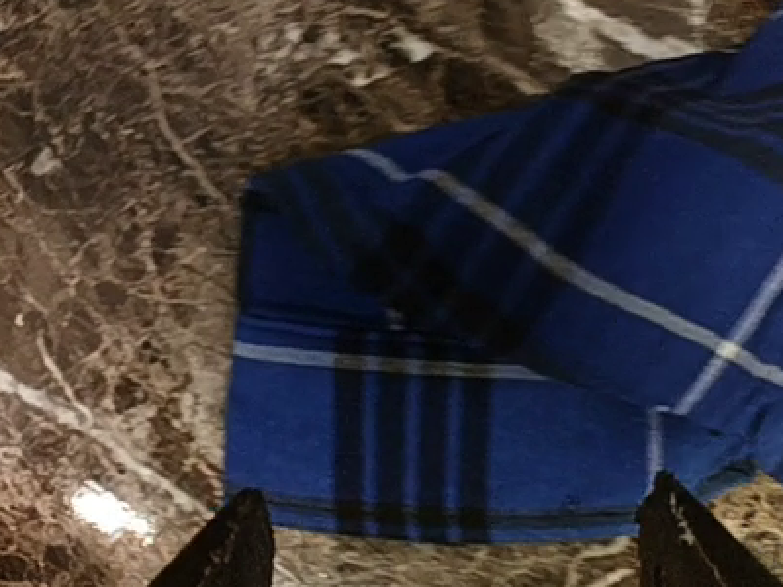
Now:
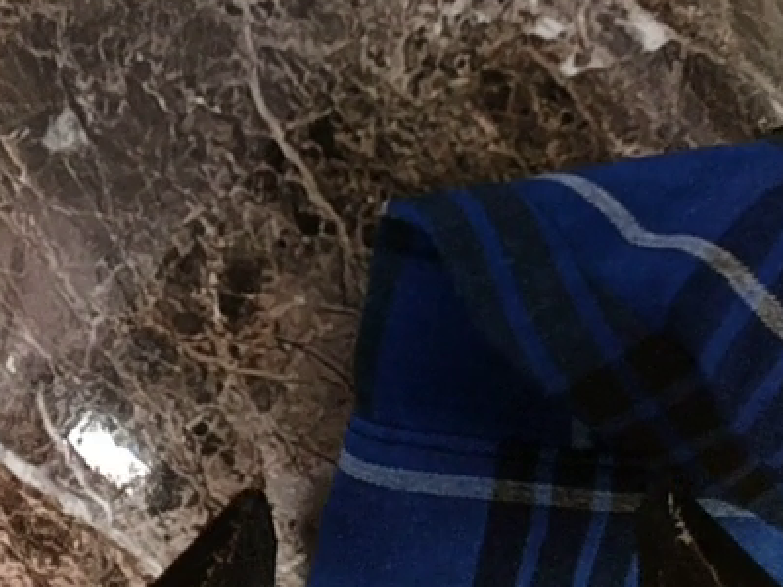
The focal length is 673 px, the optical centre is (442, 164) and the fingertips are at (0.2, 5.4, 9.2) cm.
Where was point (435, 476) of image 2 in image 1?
[294, 350]
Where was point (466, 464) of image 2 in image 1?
[316, 343]
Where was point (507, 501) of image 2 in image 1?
[346, 368]
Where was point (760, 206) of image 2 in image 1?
[477, 146]
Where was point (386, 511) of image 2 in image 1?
[265, 379]
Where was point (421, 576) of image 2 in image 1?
[296, 428]
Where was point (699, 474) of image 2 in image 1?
[457, 329]
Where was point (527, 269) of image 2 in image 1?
[326, 204]
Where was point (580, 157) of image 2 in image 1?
[374, 137]
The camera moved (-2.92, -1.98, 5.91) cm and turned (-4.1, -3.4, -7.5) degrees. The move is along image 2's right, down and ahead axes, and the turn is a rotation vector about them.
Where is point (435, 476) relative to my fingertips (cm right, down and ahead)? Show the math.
Same point in image 1: (294, 350)
Lens distortion: large, but it has little effect on this depth
Without the rotation = (294, 350) rotated by (4.1, 3.4, 7.5) degrees = (318, 280)
Shift in y = 280 − 476 = -196 px
Pixels from centre = 280 − 164 = 116 px
Depth = (focal length × move down − pixels from centre × move ahead) ÷ shift = (673 × (-1.98) − 116 × 5.91) ÷ (-196) = (-1332.54 − 685.56) ÷ (-196) = -2018.1 ÷ (-196) = 10.3 cm
Right of the camera ≈ -0.1 cm
Down from the camera ≈ 5.1 cm
Offset = (right, down, depth) − fingertips = (-0.1, 5.1, 10.3) − (0.2, 5.4, 9.2) = (-0.3, -0.3, 1.1) cm
Would closing now pinch that exact spot? maybe
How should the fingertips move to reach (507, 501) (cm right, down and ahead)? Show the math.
Same point in image 1: (346, 368)
Lens distortion: too large to triangulate
Depth by eye ≈ 9.4 cm
Right of the camera ≈ 1.0 cm
Down from the camera ≈ 5.2 cm
Offset = (right, down, depth) − fingertips = (1.0, 5.2, 9.4) − (0.2, 5.4, 9.2) = (0.8, -0.2, 0.2) cm
Would closing now pinch that exact spot? yes
